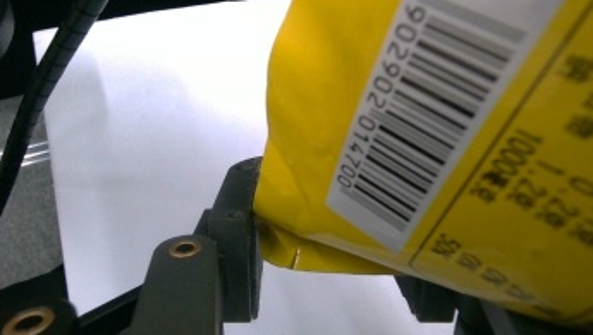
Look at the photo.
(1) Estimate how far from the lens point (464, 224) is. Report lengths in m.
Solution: Close to 0.055 metres.
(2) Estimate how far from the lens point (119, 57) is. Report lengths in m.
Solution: Close to 0.310 metres.
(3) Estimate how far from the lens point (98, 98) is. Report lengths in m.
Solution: Close to 0.275 metres.
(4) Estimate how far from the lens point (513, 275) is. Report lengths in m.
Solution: Close to 0.054 metres.
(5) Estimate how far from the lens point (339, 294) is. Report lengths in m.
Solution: Close to 0.190 metres.
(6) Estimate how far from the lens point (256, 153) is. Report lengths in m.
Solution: Close to 0.251 metres.
